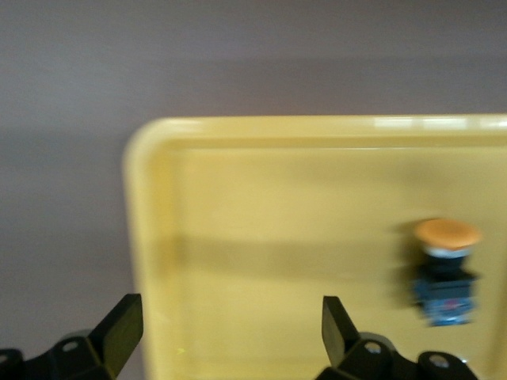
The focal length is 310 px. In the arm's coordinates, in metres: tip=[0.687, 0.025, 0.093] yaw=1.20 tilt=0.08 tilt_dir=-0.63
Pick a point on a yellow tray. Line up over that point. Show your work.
Yellow tray: pixel (261, 215)
Where the gripper would land: (243, 241)
Gap right in the picture ≈ 0.016 m
Gap up in the picture ≈ 0.022 m
Picture right, in the arm's axes = (cos(yaw), sin(yaw)) = (cos(1.20), sin(1.20)) = (0.362, 0.932)
Picture up, in the arm's axes = (-sin(yaw), cos(yaw)) = (-0.932, 0.362)
Move = gap right × picture right + gap up × picture up = 0.016 × (0.362, 0.932) + 0.022 × (-0.932, 0.362) = (-0.015, 0.023) m
Target = tip + move = (0.687, 0.025) + (-0.015, 0.023) = (0.672, 0.048) m
Distance to move = √((-0.015)² + 0.023²) = 0.027 m
Lined up before moving (within 0.02 m)? 0.027 ≥ 0.02, so no
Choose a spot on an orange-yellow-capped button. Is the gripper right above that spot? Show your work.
Orange-yellow-capped button: pixel (449, 233)
Where the gripper would land: (243, 241)
Gap right in the picture ≈ 0.159 m
Gap up in the picture ≈ 0.010 m
Picture right, in the arm's axes = (cos(yaw), sin(yaw)) = (cos(1.20), sin(1.20)) = (0.362, 0.932)
Picture up, in the arm's axes = (-sin(yaw), cos(yaw)) = (-0.932, 0.362)
Move = gap right × picture right + gap up × picture up = 0.159 × (0.362, 0.932) + 0.010 × (-0.932, 0.362) = (0.048, 0.152) m
Target = tip + move = (0.687, 0.025) + (0.048, 0.152) = (0.735, 0.177) m
Distance to move = √(0.048² + 0.152²) = 0.159 m
Lined up (within 0.02 m)? 0.159 ≥ 0.02, so no
